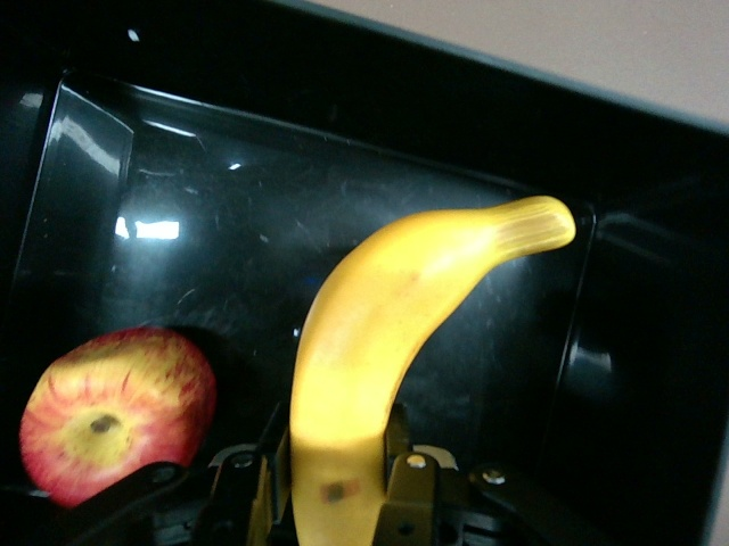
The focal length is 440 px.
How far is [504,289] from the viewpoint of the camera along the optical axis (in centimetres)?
24.9

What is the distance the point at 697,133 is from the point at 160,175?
23.9 centimetres

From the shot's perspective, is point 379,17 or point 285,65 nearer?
point 285,65

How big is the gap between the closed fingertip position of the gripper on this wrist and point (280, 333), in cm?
8.7

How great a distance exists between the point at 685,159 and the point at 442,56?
113 millimetres

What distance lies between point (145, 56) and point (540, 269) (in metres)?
0.225

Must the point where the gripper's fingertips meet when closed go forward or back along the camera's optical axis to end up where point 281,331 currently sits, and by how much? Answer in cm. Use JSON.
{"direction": "forward", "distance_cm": 7.2}

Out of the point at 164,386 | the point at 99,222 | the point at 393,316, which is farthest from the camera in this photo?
the point at 99,222

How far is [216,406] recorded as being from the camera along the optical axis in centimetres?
23.4

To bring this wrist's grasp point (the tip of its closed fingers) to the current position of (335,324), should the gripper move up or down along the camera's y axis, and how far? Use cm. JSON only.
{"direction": "up", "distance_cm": 4.8}

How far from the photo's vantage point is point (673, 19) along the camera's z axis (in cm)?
25.7

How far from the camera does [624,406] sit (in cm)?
20.5

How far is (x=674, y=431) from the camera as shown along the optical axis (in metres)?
0.177

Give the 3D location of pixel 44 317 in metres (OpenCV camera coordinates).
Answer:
(-0.165, 0.020, 0.223)

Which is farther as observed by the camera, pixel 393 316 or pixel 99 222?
pixel 99 222

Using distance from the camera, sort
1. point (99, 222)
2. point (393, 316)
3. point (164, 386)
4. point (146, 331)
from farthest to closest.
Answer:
point (99, 222)
point (146, 331)
point (164, 386)
point (393, 316)

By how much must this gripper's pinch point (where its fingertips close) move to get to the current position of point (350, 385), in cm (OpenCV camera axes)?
(0.5, -3.0, -3.1)

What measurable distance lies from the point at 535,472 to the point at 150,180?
0.873ft

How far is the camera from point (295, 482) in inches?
5.48

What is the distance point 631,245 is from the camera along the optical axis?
0.731 ft

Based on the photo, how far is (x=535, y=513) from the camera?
0.318 ft

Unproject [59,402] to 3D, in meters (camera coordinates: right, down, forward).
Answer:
(-0.118, 0.047, 0.167)

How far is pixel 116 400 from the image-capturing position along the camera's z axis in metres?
0.168

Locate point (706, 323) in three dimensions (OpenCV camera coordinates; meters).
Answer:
(0.134, 0.018, 0.173)

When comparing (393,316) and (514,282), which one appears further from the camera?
(514,282)

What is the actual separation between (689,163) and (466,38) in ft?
0.437

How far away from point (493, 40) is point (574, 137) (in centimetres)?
9.9
